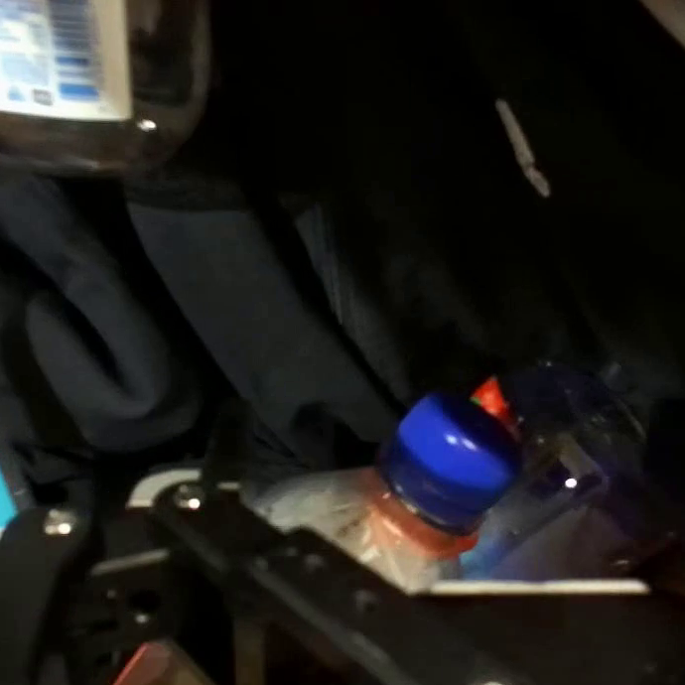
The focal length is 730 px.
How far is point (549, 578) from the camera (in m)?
0.225
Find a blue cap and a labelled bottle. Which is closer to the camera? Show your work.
Blue cap: at (450, 458), depth ≈ 17.7 cm
Labelled bottle: at (66, 80), depth ≈ 15.5 cm
Compare the depths: 15.5 < 17.7
Answer: labelled bottle
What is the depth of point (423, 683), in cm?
7.1
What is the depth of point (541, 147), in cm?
17.1
